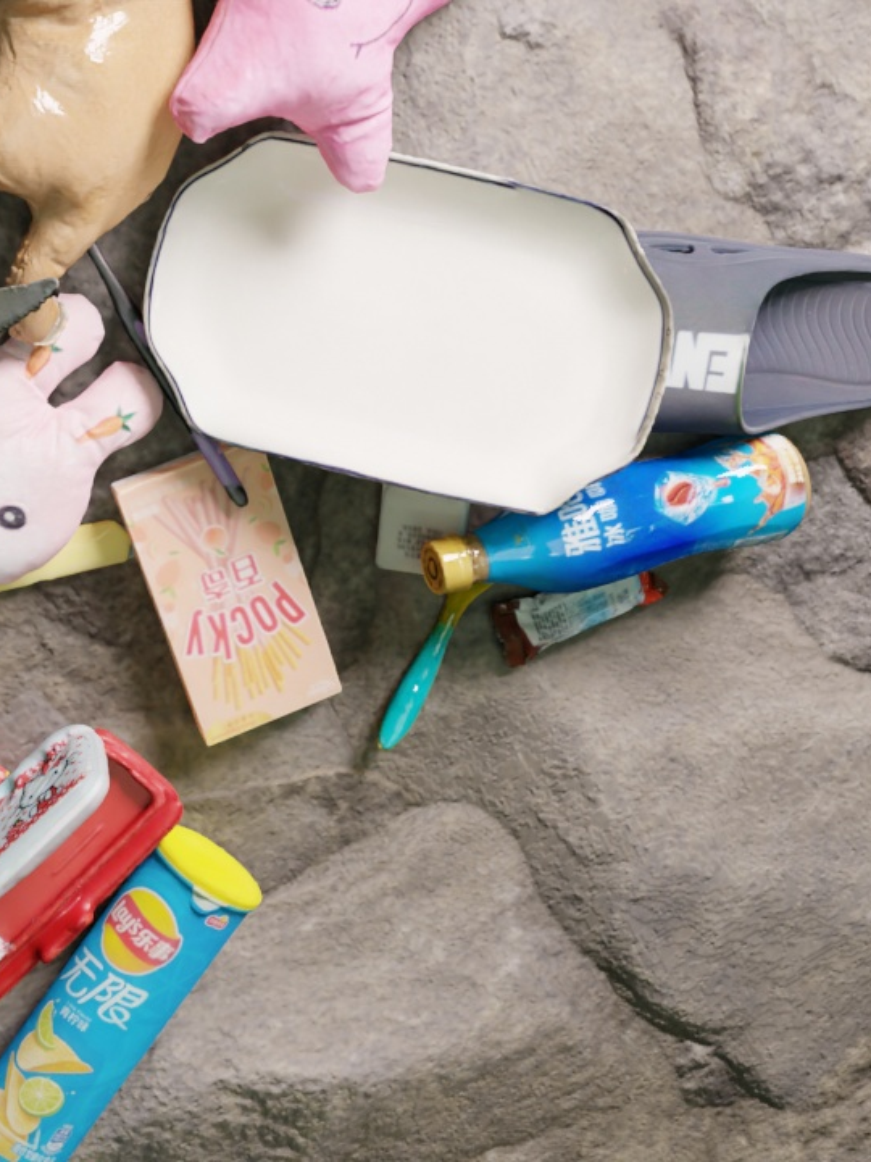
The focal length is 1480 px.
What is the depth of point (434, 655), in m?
0.833
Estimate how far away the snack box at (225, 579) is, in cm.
81.3
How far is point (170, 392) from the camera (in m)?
0.756
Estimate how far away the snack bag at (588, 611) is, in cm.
85.6
